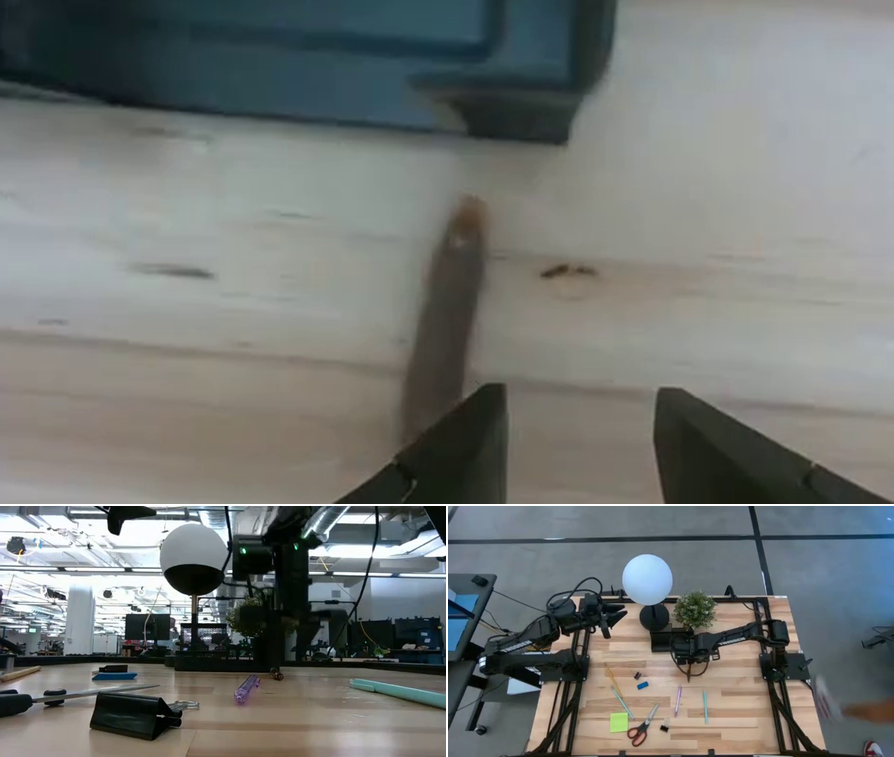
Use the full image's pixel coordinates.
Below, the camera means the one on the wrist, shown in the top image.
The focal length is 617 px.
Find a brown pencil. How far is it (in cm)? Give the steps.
Position in the image: (441, 318)
Edge pixels: (420, 317), (471, 327)
Span in pixels = √((471 - 420)² + (327 - 317)²) = 52 px
Physical span ≈ 1.1 cm
Depth = focal length · physical span / span in pixels = 617 · 1.1 / 52 = 13.1 cm
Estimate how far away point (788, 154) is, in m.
0.12
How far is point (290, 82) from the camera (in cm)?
11.2
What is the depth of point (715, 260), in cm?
12.3
